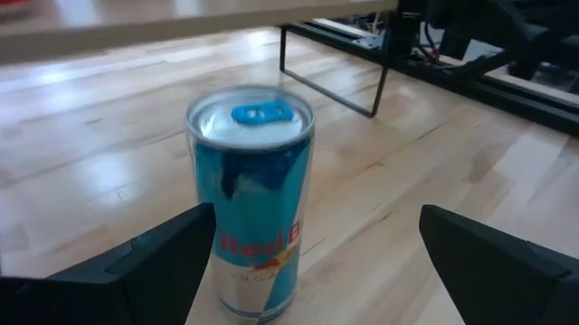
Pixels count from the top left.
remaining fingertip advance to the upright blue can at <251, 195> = 10 millimetres
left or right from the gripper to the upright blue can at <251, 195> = left
